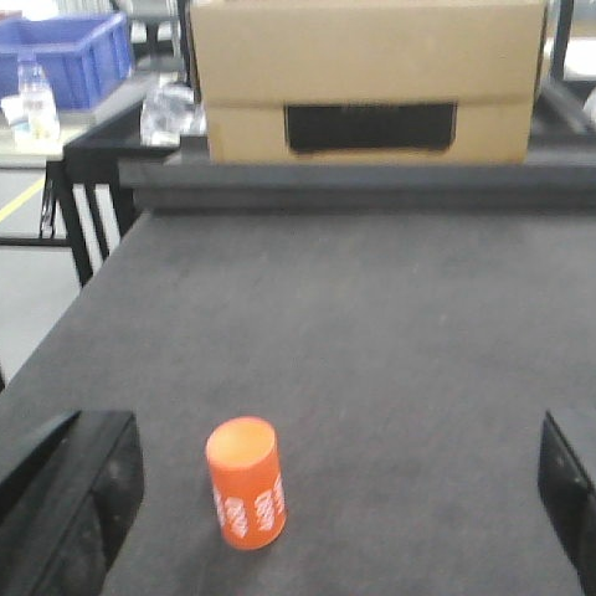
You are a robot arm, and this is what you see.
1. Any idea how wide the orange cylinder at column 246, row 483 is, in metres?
0.045 metres wide.
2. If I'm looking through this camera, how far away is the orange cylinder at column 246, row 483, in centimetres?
Roughly 39.5 centimetres from the viewpoint.
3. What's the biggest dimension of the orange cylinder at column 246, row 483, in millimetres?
It comes to about 90 millimetres.
